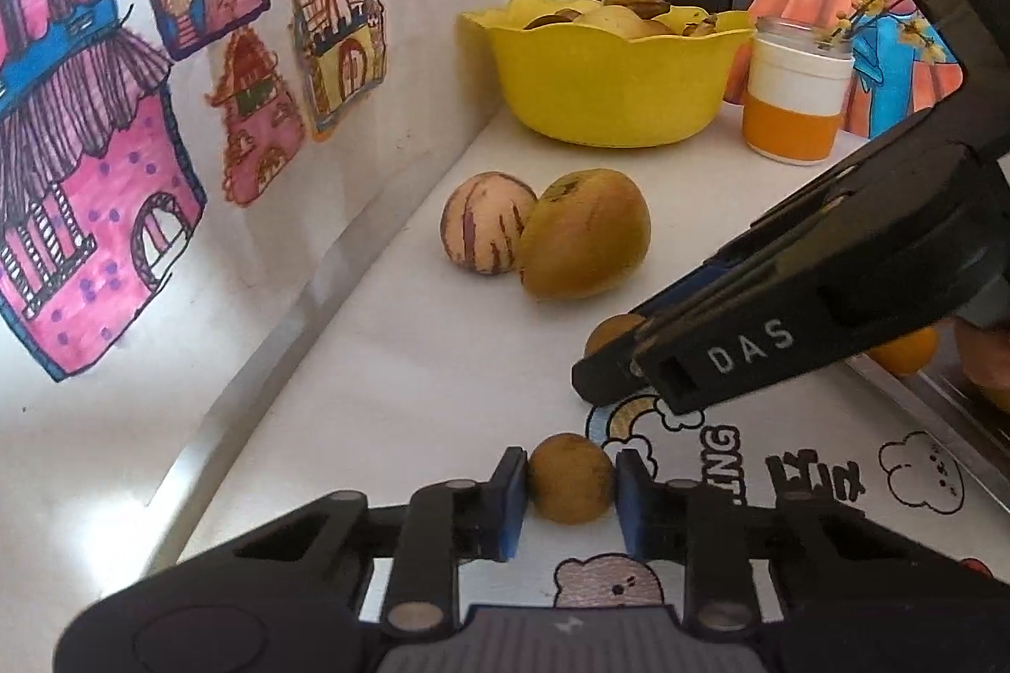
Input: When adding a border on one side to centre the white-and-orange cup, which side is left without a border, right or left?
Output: left
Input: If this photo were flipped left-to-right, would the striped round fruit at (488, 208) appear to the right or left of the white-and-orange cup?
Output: right
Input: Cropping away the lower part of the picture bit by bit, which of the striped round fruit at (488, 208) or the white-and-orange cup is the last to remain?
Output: the white-and-orange cup
